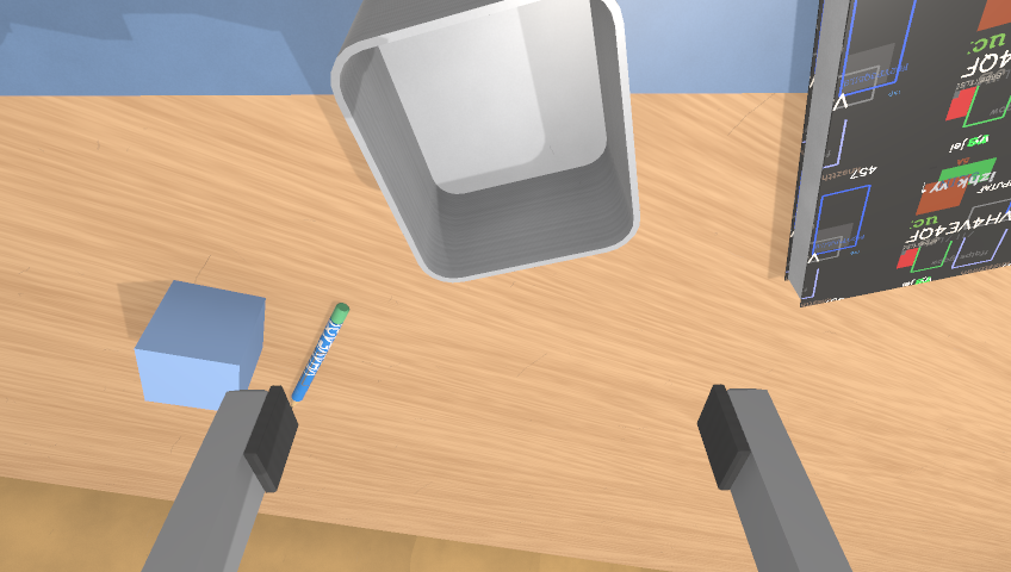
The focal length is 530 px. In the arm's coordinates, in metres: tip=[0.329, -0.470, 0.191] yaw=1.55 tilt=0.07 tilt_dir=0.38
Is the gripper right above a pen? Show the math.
Pen: at (320, 352)
Spot straight below the gripper: (487, 54)
Gap right in the image ≈ -0.108 m
Gap up in the image ≈ -0.184 m
Image right, in the arm's axes = (cos(yaw), sin(yaw)) = (cos(1.55), sin(1.55)) = (0.021, 1.000)
Image up, in the arm's axes = (-sin(yaw), cos(yaw)) = (-1.000, 0.021)
Move = gap right × image right + gap up × image up = -0.108 × (0.021, 1.000) + (-0.184) × (-1.000, 0.021) = (0.182, -0.112) m
New position = tip + move = (0.329, -0.470) + (0.182, -0.112) = (0.511, -0.582) m
Length of the move = √(0.182² + (-0.112)²) = 0.214 m
Lined up (within 0.02 m)? 0.214 ≥ 0.02, so no
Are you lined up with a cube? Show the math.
Cube: at (200, 346)
Spot straight below the gripper: (487, 54)
Gap right in the image ≈ -0.151 m
Gap up in the image ≈ -0.136 m
Image right, in the arm's axes = (cos(yaw), sin(yaw)) = (cos(1.55), sin(1.55)) = (0.021, 1.000)
Image up, in the arm's axes = (-sin(yaw), cos(yaw)) = (-1.000, 0.021)
Move = gap right × image right + gap up × image up = -0.151 × (0.021, 1.000) + (-0.136) × (-1.000, 0.021) = (0.133, -0.154) m
New position = tip + move = (0.329, -0.470) + (0.133, -0.154) = (0.462, -0.624) m
Length of the move = √(0.133² + (-0.154)²) = 0.203 m
Lined up (within 0.02 m)? 0.203 ≥ 0.02, so no
